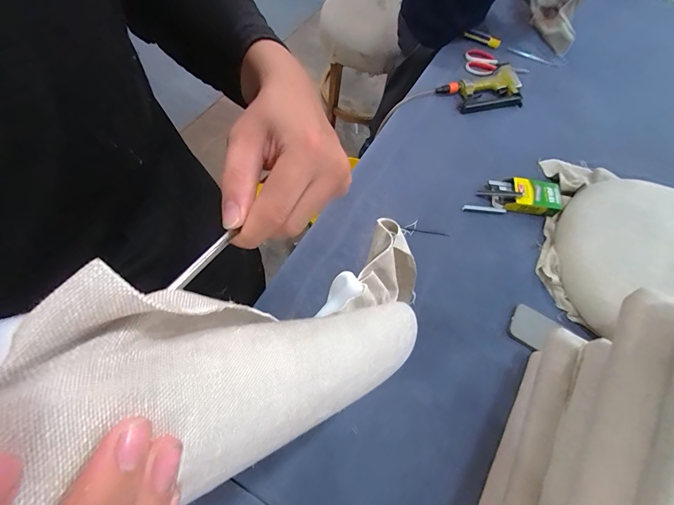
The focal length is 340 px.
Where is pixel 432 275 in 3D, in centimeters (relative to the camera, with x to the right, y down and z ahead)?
(20.5, 5.0, 73.4)

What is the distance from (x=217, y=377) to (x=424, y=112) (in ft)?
3.21

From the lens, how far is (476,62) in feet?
3.37

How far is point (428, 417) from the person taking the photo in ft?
2.02

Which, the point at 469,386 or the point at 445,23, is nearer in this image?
the point at 469,386

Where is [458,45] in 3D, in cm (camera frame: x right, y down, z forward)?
(37.5, -63.9, 105.5)

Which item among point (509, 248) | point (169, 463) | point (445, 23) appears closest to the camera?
point (169, 463)

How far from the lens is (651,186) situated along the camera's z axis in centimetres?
81.1

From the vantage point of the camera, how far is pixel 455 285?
73.1cm

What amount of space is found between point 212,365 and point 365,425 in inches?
21.05

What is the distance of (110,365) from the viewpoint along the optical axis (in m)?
0.13

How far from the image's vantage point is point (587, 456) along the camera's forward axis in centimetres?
39.8

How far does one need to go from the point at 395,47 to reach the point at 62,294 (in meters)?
1.41

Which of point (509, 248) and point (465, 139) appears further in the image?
point (465, 139)

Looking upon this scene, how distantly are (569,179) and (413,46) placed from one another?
66.6 cm

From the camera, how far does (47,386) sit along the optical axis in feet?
0.37

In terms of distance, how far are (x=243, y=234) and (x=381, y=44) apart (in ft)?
4.53

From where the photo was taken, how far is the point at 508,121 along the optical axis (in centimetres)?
91.6

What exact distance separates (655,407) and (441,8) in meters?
1.15

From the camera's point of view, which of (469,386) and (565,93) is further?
(565,93)

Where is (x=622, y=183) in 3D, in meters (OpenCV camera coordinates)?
(0.691, -0.166, 0.828)

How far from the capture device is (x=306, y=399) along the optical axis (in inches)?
7.49

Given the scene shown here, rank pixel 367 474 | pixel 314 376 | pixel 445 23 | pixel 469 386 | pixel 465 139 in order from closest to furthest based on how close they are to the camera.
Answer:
pixel 314 376
pixel 367 474
pixel 469 386
pixel 465 139
pixel 445 23
